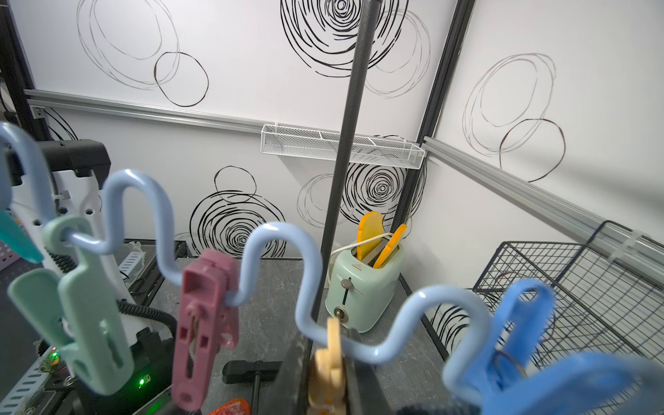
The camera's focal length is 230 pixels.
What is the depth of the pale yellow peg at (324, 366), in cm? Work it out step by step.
Physical span ≈ 1.1 cm
Endpoints: (311, 366), (344, 366)
Apparent span = 344 − 311 = 33 px
Distance = focal length × physical span / apparent span = 230 × 1.1 / 33 = 7.7 cm
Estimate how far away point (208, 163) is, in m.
0.673
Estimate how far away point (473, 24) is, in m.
0.575
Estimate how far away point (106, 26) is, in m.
0.510
